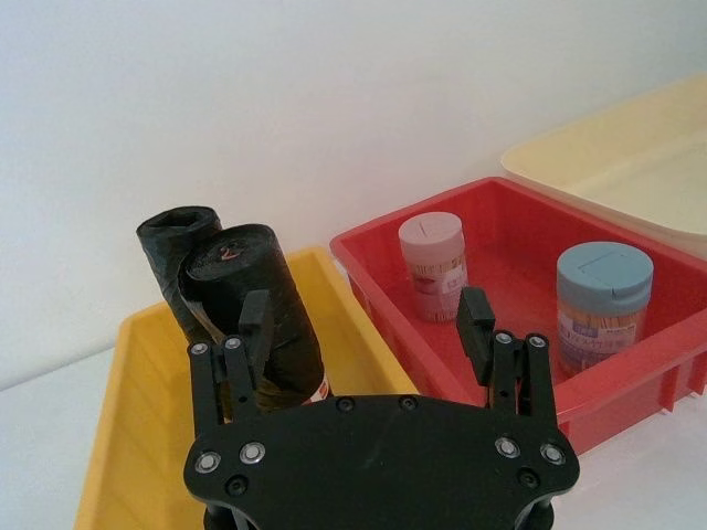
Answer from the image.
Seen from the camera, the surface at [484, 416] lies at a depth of 4.4 inches.
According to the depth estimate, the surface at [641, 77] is 21.0 inches from the camera.
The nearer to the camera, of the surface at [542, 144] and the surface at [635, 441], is the surface at [635, 441].
